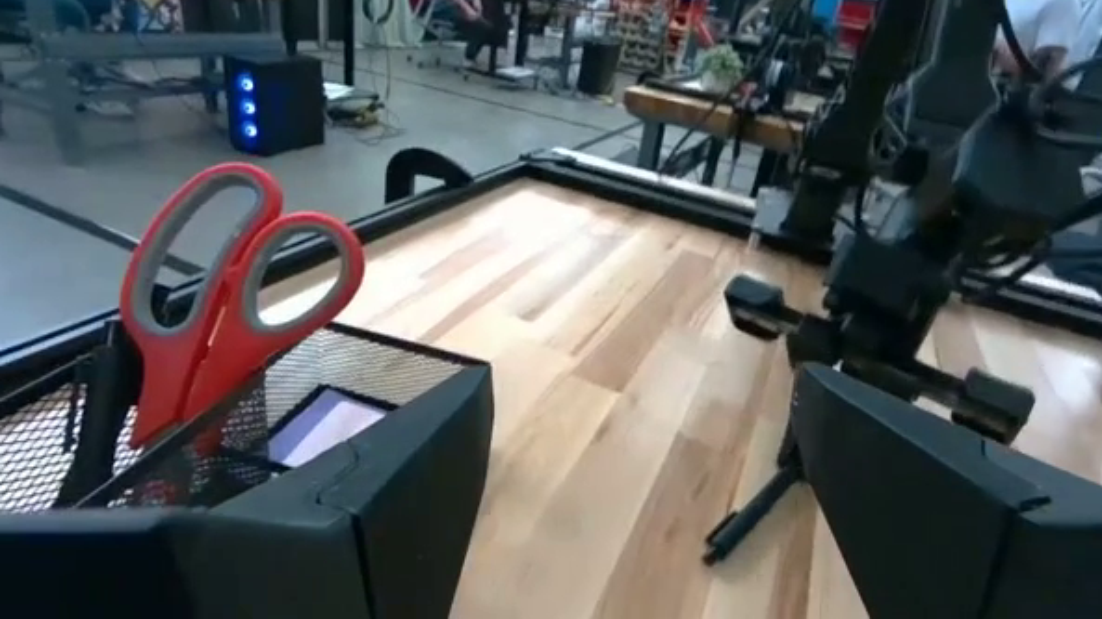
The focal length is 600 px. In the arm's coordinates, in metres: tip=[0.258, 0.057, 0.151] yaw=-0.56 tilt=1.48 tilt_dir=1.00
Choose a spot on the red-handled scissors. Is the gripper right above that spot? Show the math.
Red-handled scissors: at (205, 355)
Spot straight below the gripper: below the image
Offset right in the image ≈ -0.140 m
Offset up in the image ≈ 0.087 m
Image right, in the arm's axes = (cos(yaw), sin(yaw)) = (cos(-0.56), sin(-0.56)) = (0.847, -0.531)
Image up, in the arm's axes = (-sin(yaw), cos(yaw)) = (0.531, 0.847)
Move = offset right × image right + offset up × image up = -0.140 × (0.847, -0.531) + 0.087 × (0.531, 0.847) = (-0.072, 0.148) m
Goal = tip + move = (0.258, 0.057) + (-0.072, 0.148) = (0.186, 0.205) m
Length of the move = √((-0.072)² + 0.148²) = 0.165 m
Lined up (within 0.02 m)? 0.165 ≥ 0.02, so no
